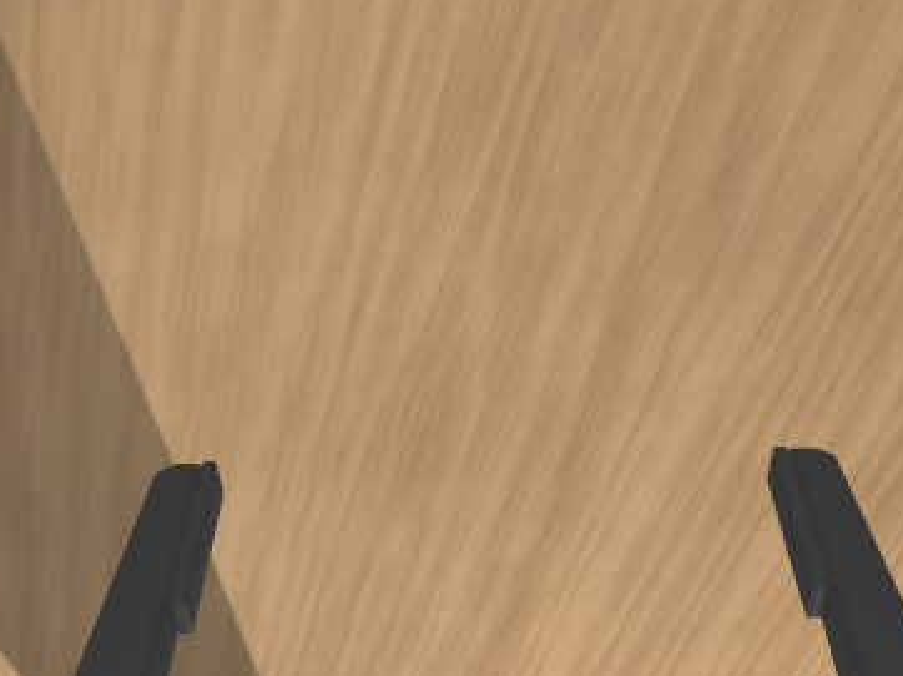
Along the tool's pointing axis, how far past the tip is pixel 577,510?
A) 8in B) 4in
B
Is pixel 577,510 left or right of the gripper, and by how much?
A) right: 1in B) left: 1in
A
